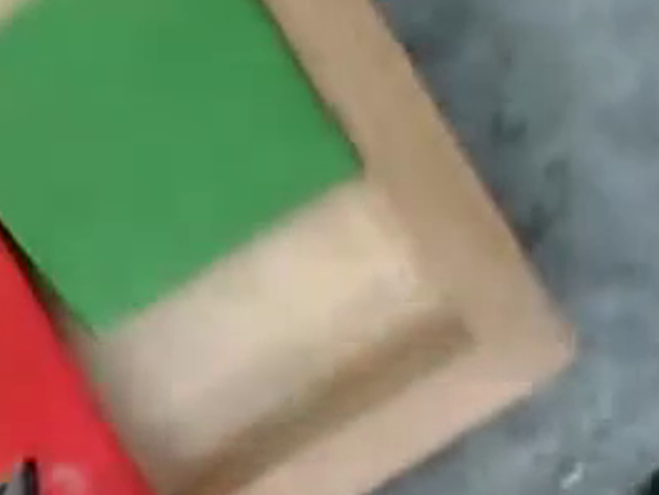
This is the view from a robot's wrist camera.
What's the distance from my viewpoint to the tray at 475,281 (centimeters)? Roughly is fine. 12 cm
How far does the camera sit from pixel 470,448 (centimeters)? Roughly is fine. 14 cm
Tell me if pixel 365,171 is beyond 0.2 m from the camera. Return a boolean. False
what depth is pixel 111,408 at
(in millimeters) 122 mm
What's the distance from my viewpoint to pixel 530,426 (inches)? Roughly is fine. 5 in
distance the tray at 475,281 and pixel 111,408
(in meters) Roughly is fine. 0.04 m
